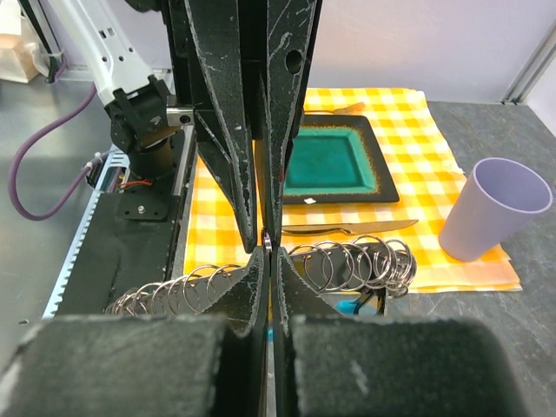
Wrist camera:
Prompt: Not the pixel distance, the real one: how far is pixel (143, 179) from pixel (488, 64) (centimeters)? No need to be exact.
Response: It's about 76 centimeters.

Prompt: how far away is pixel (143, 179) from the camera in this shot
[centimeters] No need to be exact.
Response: Roughly 51 centimeters from the viewpoint.

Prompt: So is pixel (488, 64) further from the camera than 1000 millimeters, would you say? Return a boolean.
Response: false

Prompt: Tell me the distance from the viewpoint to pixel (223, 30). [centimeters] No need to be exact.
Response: Maybe 13 centimeters.

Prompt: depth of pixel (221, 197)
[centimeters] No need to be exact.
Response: 50 centimeters from the camera.

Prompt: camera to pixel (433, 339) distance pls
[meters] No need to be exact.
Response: It's roughly 0.03 meters from the lens.

